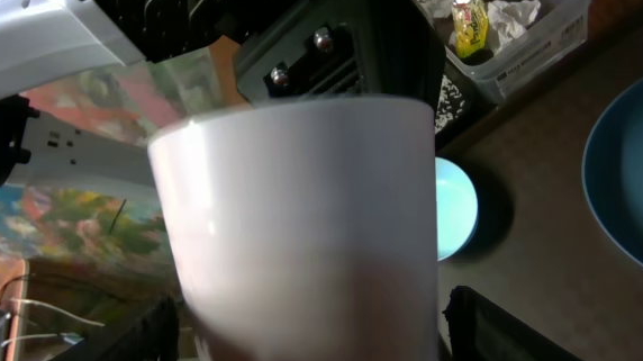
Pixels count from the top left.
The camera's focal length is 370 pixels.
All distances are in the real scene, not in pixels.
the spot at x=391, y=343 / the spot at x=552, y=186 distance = 37.2 centimeters.
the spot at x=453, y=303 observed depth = 9.5 centimeters.
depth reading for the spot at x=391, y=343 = 7.7 centimeters.
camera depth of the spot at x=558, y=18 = 34.0 centimeters.
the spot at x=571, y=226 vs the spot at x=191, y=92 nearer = The spot at x=571, y=226.
